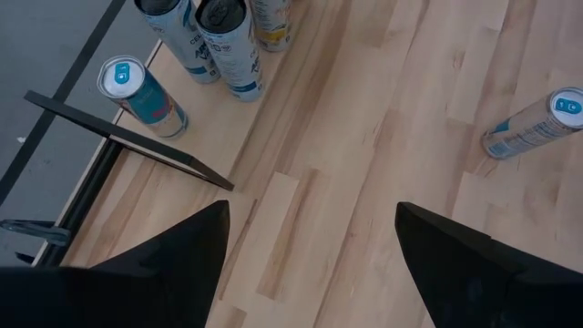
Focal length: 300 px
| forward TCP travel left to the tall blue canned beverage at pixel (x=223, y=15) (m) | 0.24 |
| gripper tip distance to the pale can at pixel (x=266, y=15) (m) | 0.36 |
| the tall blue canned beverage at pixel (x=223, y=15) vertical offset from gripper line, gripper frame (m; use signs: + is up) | 0.10 |
